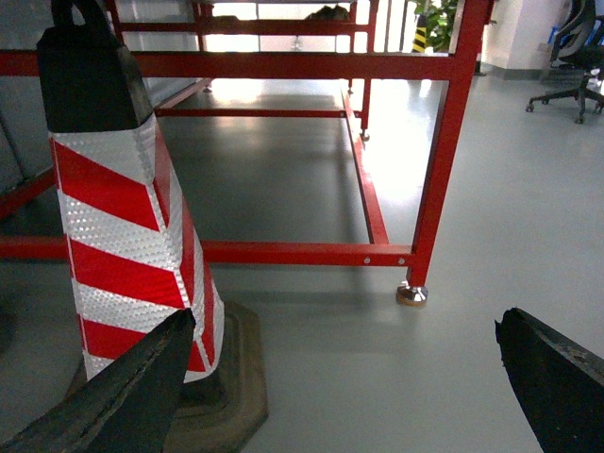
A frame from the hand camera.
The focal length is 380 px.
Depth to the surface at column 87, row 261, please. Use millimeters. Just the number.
499
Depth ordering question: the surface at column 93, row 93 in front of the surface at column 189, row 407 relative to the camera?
Yes
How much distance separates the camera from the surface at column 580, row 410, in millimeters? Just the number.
74
